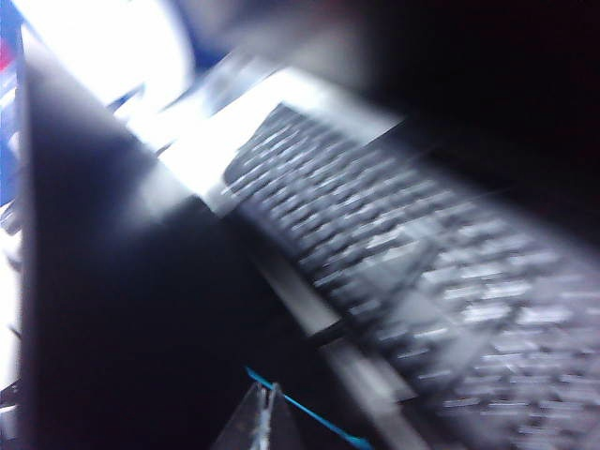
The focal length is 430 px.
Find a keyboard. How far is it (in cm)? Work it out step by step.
Location: (444, 281)
Edges: (380, 354), (485, 193)
Size in the image = sqrt((485 - 380)^2 + (354 - 193)^2) = 192 px
Physical size ≈ 14.7 cm
Depth = focal length * physical size / size in the image = 430 * 14.7 / 192 = 32.9 cm
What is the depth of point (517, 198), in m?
0.32
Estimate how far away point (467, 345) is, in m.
0.29
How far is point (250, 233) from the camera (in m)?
0.43
